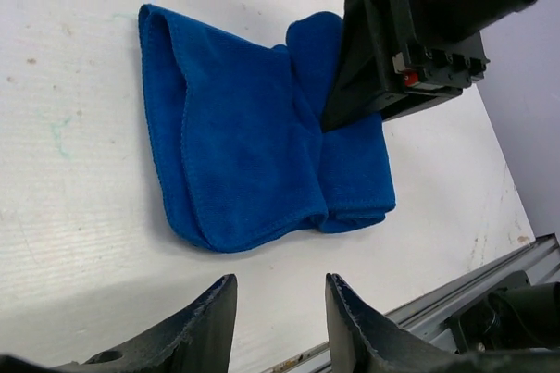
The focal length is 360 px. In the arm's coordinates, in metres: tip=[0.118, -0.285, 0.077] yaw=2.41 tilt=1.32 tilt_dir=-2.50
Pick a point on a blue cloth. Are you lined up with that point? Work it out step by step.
Blue cloth: pixel (250, 171)
Going straight down, the gripper lands at: (211, 309)
Error right in the image ≈ 0.009 m
Error up in the image ≈ 0.082 m
Image right, in the arm's axes = (cos(yaw), sin(yaw)) = (cos(2.41), sin(2.41)) = (-0.744, 0.668)
Image up, in the arm's axes = (-sin(yaw), cos(yaw)) = (-0.668, -0.744)
Move = error right × image right + error up × image up = 0.009 × (-0.744, 0.668) + 0.082 × (-0.668, -0.744) = (-0.061, -0.055) m
Target = tip + move = (0.118, -0.285) + (-0.061, -0.055) = (0.057, -0.340) m
Distance to move = √((-0.061)² + (-0.055)²) = 0.082 m
Lined up (within 0.02 m)? 0.082 ≥ 0.02, so no
